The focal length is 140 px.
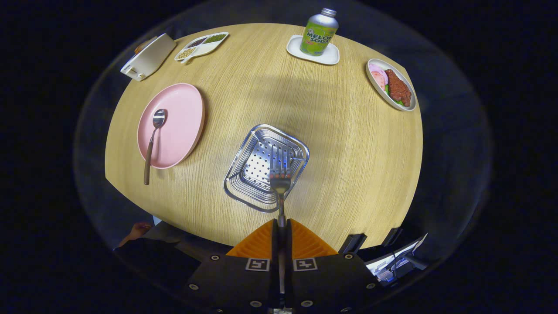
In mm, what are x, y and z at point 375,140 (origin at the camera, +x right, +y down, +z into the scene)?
(211, -58, 271)

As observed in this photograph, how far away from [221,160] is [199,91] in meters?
0.19

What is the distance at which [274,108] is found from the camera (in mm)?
257

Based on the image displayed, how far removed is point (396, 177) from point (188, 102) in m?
0.53

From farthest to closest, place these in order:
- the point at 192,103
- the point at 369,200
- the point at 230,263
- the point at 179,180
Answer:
the point at 369,200 → the point at 179,180 → the point at 192,103 → the point at 230,263

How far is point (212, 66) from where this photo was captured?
241mm

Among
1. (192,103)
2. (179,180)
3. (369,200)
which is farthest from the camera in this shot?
(369,200)

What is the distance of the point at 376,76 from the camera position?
0.797 ft

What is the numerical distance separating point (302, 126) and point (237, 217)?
0.25 meters

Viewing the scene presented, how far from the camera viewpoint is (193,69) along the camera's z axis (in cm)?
23.6

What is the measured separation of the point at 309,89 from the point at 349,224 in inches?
14.03

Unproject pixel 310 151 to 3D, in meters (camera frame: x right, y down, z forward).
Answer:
(0.052, -0.024, 0.263)

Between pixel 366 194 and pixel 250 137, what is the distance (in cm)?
28.1

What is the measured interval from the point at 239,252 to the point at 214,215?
232 millimetres

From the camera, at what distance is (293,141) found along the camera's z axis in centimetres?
25.7

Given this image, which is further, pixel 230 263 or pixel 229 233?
pixel 229 233

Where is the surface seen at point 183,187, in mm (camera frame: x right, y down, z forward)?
(-216, 61, 254)

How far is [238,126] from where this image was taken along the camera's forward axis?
255 mm

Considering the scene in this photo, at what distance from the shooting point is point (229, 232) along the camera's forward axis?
0.27m

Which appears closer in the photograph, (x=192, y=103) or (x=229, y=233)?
(x=192, y=103)

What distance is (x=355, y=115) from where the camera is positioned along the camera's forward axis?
26.7 cm

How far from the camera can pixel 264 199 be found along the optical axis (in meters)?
0.26

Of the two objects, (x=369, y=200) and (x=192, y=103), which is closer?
(x=192, y=103)
